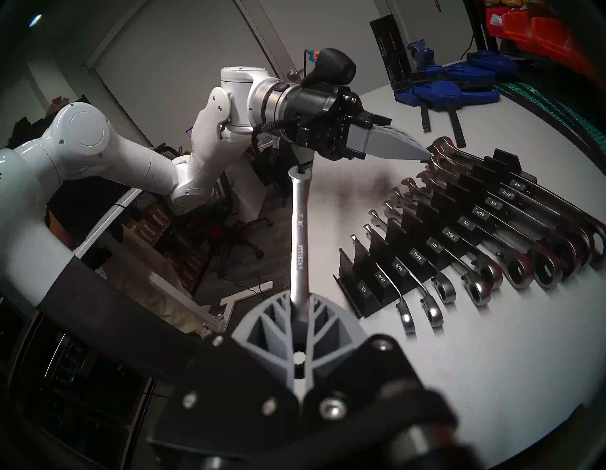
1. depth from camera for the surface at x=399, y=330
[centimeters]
Maybe 18 centimeters.
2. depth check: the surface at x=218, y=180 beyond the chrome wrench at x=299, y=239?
Yes.
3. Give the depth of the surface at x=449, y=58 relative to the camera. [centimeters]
Approximately 161 centimeters.
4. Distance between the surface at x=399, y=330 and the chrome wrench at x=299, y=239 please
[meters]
roughly 0.12 meters
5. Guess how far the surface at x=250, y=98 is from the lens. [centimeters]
I'd say 30 centimeters.
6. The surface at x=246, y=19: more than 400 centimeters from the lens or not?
No.
